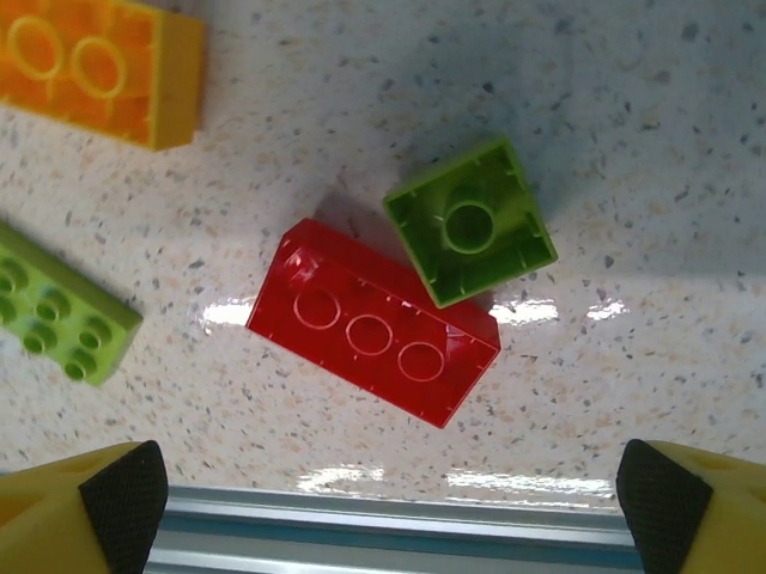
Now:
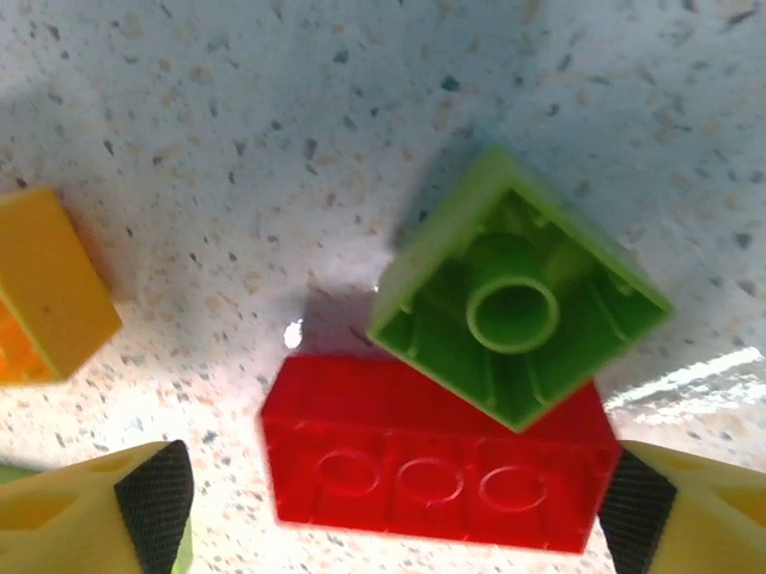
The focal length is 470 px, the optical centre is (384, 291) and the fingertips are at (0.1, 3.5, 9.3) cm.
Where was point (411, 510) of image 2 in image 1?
[345, 354]
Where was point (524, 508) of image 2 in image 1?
[422, 380]
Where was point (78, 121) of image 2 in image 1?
out of view
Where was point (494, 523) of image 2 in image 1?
[395, 385]
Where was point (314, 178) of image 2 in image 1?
[379, 104]
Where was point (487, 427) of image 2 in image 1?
[423, 301]
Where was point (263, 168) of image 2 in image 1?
[351, 82]
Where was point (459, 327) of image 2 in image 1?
[429, 233]
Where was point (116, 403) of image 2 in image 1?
[139, 206]
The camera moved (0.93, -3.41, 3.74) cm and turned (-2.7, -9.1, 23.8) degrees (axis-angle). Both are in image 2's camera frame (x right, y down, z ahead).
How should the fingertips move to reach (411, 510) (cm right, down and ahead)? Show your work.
Same point in image 1: (345, 354)
Lens distortion: small
Corrected for the turn = (345, 354) rotated by (2.7, 9.1, -23.8) degrees = (442, 327)
Disparity in y = 327 - 510 = -183 px
Pixels from centre = 327 - 291 = 36 px
Depth = (focal length * move down - pixels from centre * move ahead) / disparity = (470 * (-3.41) - 36 * 3.74) / (-183) = (-1602.7 - 134.64) / (-183) = -1737.34 / (-183) = 9.5 cm
Right of the camera = (x - centre x) * depth / focal length = (411 - 384) * 9.5 / 470 = 0.5 cm
Down from the camera = (y - centre y) * depth / focal length = (510 - 291) * 9.5 / 470 = 4.4 cm
Offset = (right, down, depth) - fingertips = (0.5, 4.4, 9.5) - (0.1, 3.5, 9.3) = (0.4, 0.9, 0.2) cm
Between the fingers? yes
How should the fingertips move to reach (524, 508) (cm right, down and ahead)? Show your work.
Same point in image 1: (422, 380)
Lens distortion: small
Corrected for the turn = (422, 380) rotated by (2.7, 9.1, -23.8) degrees = (525, 321)
Disparity in y = 321 - 508 = -187 px
Pixels from centre = 321 - 291 = 30 px
Depth = (focal length * move down - pixels from centre * move ahead) / disparity = (470 * (-3.41) - 30 * 3.74) / (-187) = (-1602.7 - 112.2) / (-187) = -1714.9 / (-187) = 9.2 cm
Right of the camera = (x - centre x) * depth / focal length = (524 - 384) * 9.2 / 470 = 2.7 cm
Down from the camera = (y - centre y) * depth / focal length = (508 - 291) * 9.2 / 470 = 4.2 cm
Offset = (right, down, depth) - fingertips = (2.7, 4.2, 9.2) - (0.1, 3.5, 9.3) = (2.6, 0.7, -0.1) cm
Between the fingers? maybe
